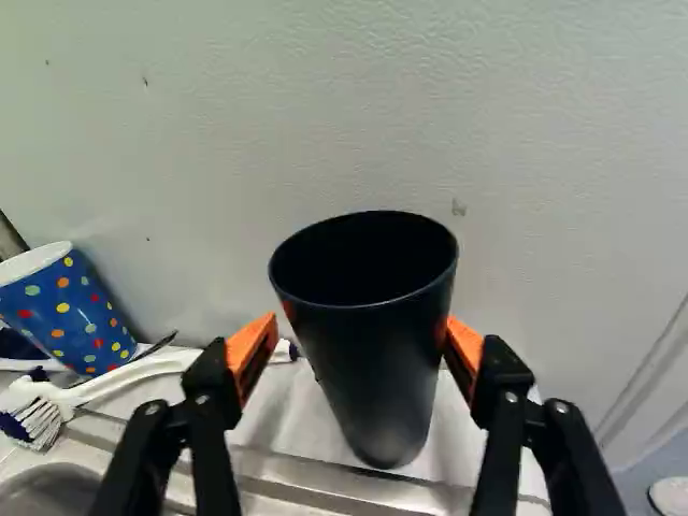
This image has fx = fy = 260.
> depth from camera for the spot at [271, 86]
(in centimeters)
15.3cm
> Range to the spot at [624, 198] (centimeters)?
14.5cm
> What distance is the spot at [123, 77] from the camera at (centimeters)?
16.7cm
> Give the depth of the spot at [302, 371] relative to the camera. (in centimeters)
26.8cm
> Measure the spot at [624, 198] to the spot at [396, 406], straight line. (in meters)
0.176m
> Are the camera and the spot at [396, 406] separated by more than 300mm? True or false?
false
